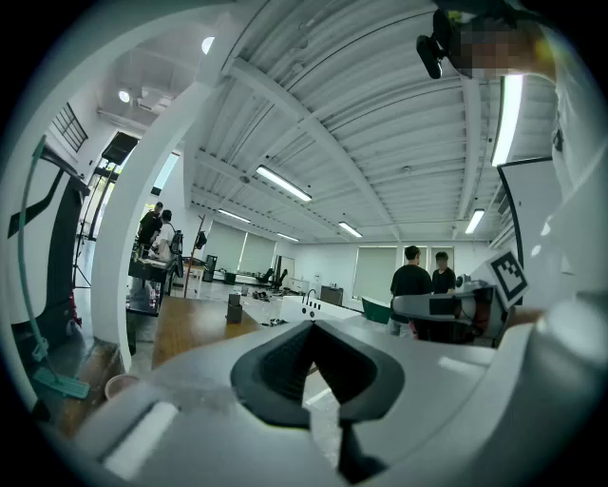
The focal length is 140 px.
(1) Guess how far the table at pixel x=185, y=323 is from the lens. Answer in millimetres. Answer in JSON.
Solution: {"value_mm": 550}
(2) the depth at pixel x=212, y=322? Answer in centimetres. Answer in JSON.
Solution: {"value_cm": 67.3}
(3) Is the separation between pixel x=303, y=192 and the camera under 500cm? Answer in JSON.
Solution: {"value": true}
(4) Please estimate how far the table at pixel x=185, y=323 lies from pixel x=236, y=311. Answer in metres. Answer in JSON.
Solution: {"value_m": 0.307}
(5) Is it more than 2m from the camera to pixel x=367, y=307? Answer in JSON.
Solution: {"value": true}
